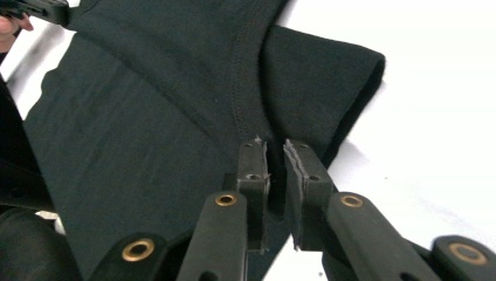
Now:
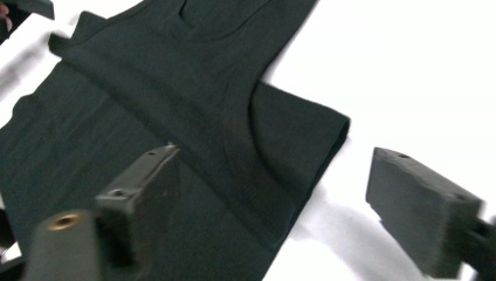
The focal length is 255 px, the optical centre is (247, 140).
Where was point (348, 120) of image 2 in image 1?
[381, 59]
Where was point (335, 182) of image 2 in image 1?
[363, 136]
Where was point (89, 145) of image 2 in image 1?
[106, 114]
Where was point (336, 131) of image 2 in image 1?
[365, 73]
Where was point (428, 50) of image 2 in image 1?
out of view
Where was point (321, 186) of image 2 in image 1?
[346, 142]
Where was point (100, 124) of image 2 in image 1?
[113, 92]
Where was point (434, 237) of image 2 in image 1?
on the gripper
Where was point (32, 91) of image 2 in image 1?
[55, 66]
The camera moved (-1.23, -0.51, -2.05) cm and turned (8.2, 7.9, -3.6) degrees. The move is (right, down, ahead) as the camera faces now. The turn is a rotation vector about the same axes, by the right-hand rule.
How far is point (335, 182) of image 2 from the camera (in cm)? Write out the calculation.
Match in image 1: (363, 136)
Lens distortion: small
With the camera's turn undone = (363, 136) rotated by (-8.2, -7.9, 3.6) degrees = (323, 178)
Shift in x = 323 - 335 = -12 px
Pixels from centre = 323 - 247 = 76 px
Depth = (focal length * move right - pixels from centre * move ahead) / shift = (255 * (-1.23) - 76 * (-2.05)) / (-12) = (-313.65 - (-155.8)) / (-12) = -157.85 / (-12) = 13.2 cm
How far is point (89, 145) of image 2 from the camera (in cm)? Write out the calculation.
Match in image 1: (106, 114)
Lens distortion: small
With the camera's turn undone = (106, 114) rotated by (-8.2, -7.9, 3.6) degrees = (58, 139)
Shift in x = 58 - 89 = -31 px
Pixels from centre = 58 - 247 = -189 px
Depth = (focal length * move right - pixels from centre * move ahead) / shift = (255 * (-1.23) - (-189) * (-2.05)) / (-31) = (-313.65 - 387.45) / (-31) = -701.1 / (-31) = 22.6 cm
